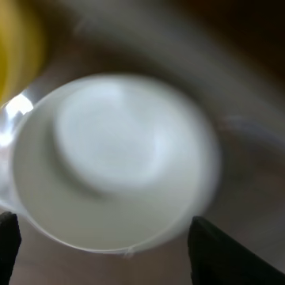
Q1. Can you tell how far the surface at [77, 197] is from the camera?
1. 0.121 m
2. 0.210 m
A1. 2

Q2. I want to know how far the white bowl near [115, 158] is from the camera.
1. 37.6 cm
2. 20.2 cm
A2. 2

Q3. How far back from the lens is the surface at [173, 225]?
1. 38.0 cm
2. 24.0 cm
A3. 2

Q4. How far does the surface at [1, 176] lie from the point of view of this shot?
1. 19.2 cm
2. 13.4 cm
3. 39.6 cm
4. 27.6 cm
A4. 1

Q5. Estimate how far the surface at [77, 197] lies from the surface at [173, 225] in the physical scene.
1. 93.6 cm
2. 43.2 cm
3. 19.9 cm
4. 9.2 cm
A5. 4

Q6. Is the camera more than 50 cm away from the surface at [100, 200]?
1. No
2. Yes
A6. 1

